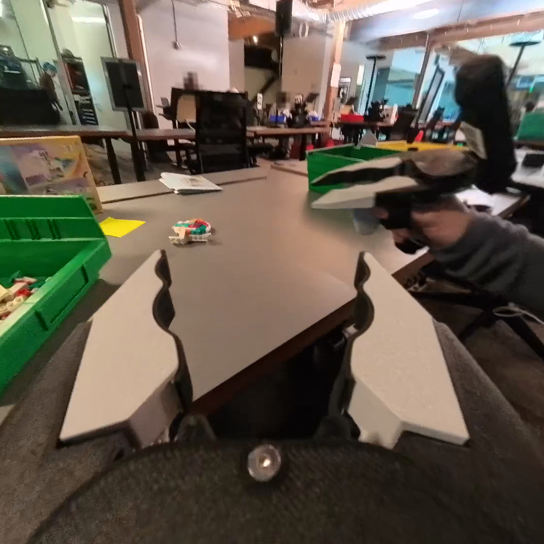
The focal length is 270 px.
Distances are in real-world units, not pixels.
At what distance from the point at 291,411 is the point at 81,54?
6860 mm

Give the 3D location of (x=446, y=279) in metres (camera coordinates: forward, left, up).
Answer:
(1.669, -1.061, -0.049)

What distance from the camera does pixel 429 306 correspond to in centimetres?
147.0

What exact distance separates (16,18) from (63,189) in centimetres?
631.1

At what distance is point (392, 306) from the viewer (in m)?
0.095

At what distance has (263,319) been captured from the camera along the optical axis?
11.51 inches

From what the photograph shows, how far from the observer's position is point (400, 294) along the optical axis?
100 millimetres

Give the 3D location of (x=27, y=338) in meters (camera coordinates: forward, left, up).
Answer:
(0.212, 0.193, -0.053)

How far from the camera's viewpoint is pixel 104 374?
6.9cm

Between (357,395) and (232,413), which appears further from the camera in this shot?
(232,413)

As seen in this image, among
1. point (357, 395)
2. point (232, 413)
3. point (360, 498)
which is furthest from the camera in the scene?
point (232, 413)

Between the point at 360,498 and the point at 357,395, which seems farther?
the point at 357,395

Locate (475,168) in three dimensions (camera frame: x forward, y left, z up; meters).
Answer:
(0.261, -0.191, 0.097)

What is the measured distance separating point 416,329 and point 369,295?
20 millimetres

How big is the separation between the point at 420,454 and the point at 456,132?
255.47 inches

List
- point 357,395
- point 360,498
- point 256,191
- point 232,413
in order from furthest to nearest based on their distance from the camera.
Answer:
point 232,413, point 256,191, point 357,395, point 360,498

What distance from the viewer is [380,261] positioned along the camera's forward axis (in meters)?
0.419

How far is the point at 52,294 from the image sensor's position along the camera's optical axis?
237mm

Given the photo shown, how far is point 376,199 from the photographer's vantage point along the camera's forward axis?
0.904 ft

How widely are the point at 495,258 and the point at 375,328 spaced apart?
0.272m

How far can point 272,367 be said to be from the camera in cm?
26.0

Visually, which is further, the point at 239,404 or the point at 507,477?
the point at 239,404

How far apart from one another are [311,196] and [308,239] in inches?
11.45
